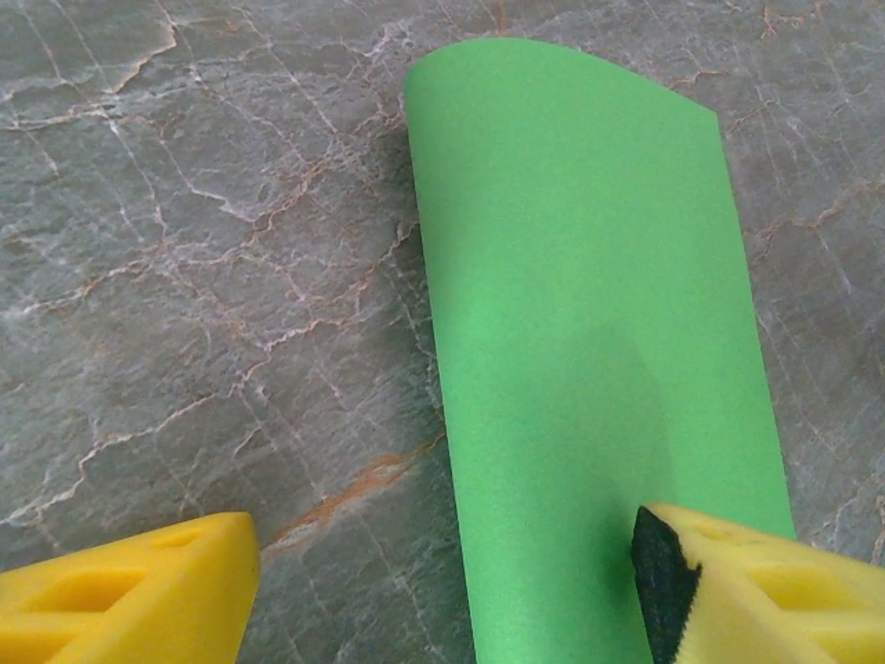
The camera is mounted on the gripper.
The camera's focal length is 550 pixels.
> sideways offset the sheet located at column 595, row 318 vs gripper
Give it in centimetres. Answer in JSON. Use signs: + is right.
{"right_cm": 2.9}
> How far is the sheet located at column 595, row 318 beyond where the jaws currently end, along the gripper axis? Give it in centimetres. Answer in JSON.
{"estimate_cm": 2.5}
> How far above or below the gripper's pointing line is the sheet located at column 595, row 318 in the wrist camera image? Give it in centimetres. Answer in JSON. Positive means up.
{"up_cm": 3.0}
